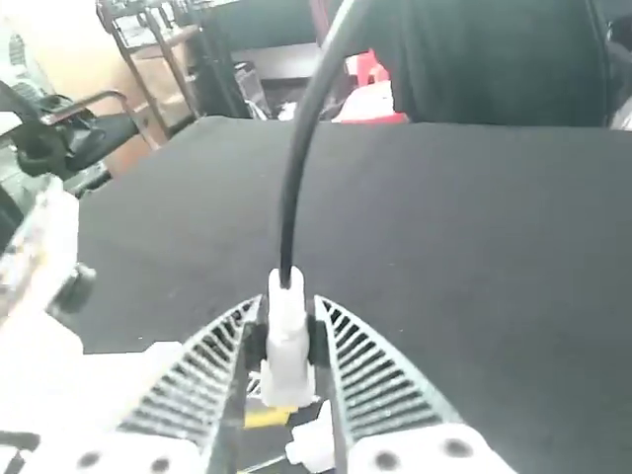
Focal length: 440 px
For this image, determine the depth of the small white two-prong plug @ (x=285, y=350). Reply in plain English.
The small white two-prong plug @ (x=285, y=350) has a depth from the camera of 117 mm.
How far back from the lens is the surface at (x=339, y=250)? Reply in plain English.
From the viewpoint of this photo, the surface at (x=339, y=250) is 360 mm away.
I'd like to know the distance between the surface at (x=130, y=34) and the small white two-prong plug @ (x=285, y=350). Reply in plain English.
The real-world distance between the surface at (x=130, y=34) and the small white two-prong plug @ (x=285, y=350) is approximately 2105 mm.
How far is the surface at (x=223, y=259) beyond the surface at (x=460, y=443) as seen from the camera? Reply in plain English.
Along the optical axis, the surface at (x=223, y=259) is offset behind the surface at (x=460, y=443) by 318 mm.
